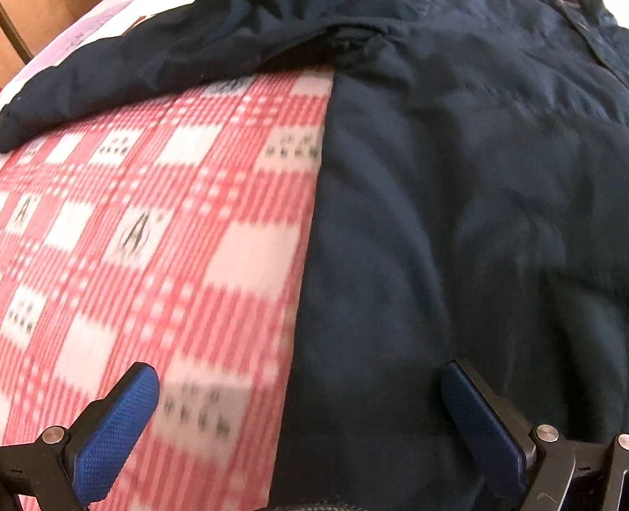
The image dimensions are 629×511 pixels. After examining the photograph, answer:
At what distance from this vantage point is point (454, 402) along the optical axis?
8.6 cm

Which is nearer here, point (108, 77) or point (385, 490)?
point (385, 490)

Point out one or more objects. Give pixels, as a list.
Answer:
- red-and-white checked sheet (143,227)

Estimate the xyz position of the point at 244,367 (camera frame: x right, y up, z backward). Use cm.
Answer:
(-2.6, -4.2, -10.6)

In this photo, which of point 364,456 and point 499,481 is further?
point 364,456

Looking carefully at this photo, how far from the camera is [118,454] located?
0.204 ft

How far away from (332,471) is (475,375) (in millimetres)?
57

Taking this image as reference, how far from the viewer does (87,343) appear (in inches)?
4.33

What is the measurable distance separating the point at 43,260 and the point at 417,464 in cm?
22.0

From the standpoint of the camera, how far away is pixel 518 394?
0.089m

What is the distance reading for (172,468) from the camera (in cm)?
8.5

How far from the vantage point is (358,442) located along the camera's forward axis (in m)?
0.087

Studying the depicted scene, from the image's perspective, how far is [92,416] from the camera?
0.197 ft

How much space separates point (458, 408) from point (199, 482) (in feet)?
0.316

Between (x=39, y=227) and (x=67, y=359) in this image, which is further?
(x=39, y=227)

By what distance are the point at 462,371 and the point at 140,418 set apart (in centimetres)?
11.1

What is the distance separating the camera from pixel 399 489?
77 mm

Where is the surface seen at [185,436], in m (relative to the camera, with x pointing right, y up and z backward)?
(-0.047, -0.068, -0.091)
